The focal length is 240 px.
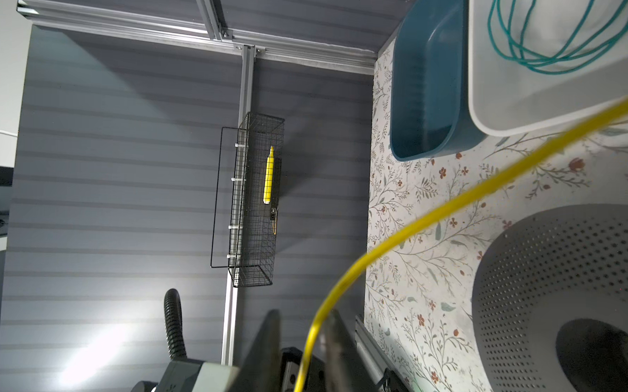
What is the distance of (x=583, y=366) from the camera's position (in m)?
0.182

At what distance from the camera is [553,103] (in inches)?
9.64

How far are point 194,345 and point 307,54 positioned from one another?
83.3 centimetres

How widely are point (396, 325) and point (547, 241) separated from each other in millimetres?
394

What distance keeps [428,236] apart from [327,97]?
485 mm

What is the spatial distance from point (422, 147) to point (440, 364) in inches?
13.30

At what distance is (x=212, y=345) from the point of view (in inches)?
25.64

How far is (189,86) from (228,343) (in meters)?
0.676

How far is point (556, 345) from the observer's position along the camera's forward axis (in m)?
0.190

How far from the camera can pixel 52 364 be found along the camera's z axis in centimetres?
57.8

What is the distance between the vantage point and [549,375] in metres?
0.192

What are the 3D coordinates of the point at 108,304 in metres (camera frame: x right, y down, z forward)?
(-0.537, 0.266, 0.602)

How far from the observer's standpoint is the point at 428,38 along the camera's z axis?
1.415 feet

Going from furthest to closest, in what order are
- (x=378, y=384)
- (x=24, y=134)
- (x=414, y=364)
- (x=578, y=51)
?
(x=24, y=134) > (x=378, y=384) > (x=414, y=364) > (x=578, y=51)

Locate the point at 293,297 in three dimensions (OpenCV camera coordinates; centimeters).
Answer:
(-6.3, 27.8, 70.0)

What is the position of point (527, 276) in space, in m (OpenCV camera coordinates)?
(0.179, 0.063, 0.209)

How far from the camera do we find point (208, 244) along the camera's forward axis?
0.650m

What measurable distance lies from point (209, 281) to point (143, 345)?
0.732 feet

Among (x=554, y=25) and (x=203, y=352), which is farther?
(x=203, y=352)

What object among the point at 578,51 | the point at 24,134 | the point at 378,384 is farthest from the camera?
the point at 24,134

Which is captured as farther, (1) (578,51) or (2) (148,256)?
(2) (148,256)

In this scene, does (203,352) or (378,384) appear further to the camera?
(203,352)

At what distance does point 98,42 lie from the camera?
59.8cm
